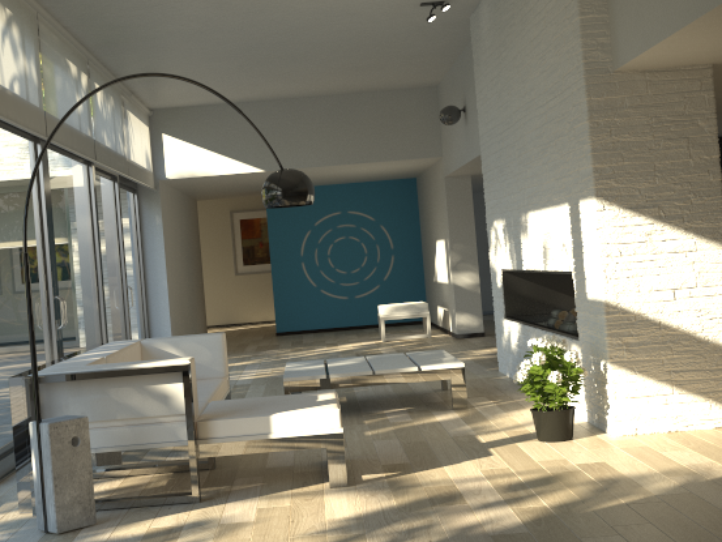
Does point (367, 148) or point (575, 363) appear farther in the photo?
point (367, 148)

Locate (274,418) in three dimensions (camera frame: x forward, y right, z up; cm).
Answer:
(544, -41, -69)

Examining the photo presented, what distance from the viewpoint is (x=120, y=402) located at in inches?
213

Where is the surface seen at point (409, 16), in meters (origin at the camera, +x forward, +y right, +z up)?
(9.69, 0.40, 2.13)

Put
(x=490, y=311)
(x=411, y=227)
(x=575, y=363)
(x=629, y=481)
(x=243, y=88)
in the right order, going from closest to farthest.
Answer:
(x=629, y=481) < (x=575, y=363) < (x=243, y=88) < (x=411, y=227) < (x=490, y=311)

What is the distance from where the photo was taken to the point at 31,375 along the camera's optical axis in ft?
17.7

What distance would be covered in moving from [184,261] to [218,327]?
5257 mm

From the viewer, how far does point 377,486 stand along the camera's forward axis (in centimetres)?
542

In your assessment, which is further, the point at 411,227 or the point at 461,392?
the point at 411,227

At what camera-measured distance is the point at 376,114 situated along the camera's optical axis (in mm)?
13926

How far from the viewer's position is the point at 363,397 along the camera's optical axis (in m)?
8.89

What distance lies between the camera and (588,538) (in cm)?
420

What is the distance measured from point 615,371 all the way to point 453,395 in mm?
1726

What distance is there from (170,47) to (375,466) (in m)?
5.41

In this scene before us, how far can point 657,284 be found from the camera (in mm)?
6283

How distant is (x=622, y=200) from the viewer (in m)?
6.28

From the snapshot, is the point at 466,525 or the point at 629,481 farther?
the point at 629,481

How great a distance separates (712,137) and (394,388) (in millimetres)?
3816

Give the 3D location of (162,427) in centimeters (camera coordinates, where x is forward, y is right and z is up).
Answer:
(541, -93, -74)

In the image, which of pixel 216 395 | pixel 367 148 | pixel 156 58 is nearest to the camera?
pixel 216 395

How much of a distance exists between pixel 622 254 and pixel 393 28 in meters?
4.50

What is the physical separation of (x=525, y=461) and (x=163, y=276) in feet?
28.6

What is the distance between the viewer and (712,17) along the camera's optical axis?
4920 mm
